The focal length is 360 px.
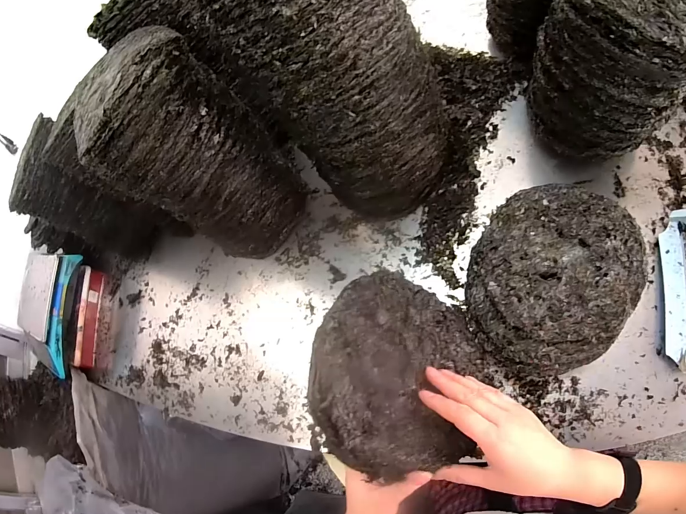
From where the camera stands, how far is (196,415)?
22.87 inches

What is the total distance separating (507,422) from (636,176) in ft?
1.466

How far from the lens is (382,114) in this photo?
1.221 ft

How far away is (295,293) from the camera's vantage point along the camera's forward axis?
57.8 centimetres

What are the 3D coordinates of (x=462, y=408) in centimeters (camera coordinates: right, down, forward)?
(9.5, 12.9, 27.0)

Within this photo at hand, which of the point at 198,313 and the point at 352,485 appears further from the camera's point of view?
the point at 198,313

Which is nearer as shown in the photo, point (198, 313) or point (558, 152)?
point (558, 152)

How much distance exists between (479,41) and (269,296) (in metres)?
0.653

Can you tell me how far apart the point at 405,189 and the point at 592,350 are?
0.332m

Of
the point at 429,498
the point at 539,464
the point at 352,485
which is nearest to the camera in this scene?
the point at 539,464

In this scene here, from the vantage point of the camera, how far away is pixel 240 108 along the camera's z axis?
44.1 centimetres

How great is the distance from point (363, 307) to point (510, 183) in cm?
33.9

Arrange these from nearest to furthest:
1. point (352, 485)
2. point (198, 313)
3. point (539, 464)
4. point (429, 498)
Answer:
point (539, 464) < point (352, 485) < point (429, 498) < point (198, 313)

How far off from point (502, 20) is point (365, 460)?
0.691m

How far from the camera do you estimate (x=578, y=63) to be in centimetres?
29.4

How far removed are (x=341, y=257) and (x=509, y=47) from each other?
1.637 ft

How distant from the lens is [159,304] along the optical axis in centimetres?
70.3

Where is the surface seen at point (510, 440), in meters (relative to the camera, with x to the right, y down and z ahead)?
(0.128, 0.152, 0.240)

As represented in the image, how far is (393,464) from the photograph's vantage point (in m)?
0.259

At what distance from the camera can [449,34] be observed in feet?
2.098

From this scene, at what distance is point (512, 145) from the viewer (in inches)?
20.31

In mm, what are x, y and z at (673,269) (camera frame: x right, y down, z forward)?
(452, 27, 339)
